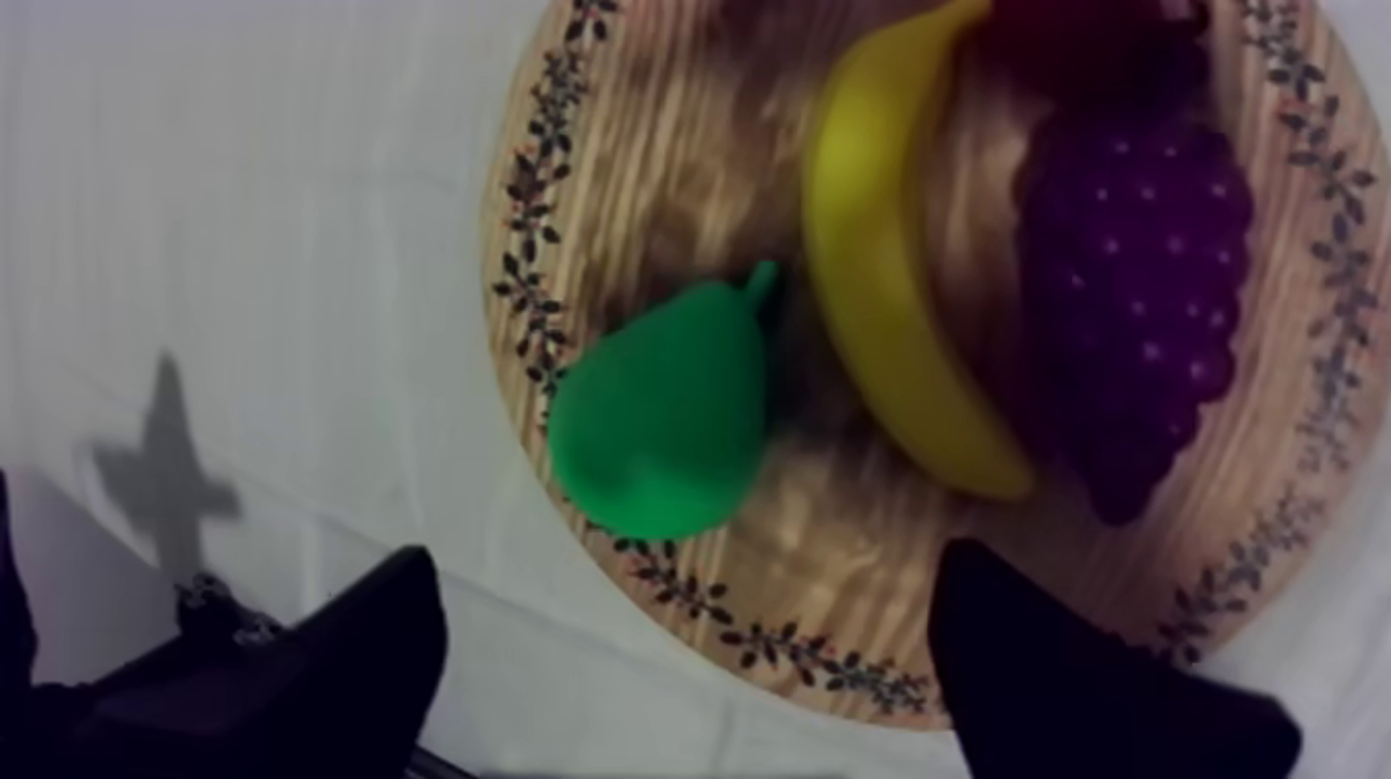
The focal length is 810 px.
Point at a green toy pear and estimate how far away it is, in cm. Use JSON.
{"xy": [663, 415], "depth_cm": 22.3}
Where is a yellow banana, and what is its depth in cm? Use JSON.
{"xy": [891, 311], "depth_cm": 21.3}
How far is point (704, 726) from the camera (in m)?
0.311
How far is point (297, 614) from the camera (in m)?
0.399
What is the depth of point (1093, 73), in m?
0.186
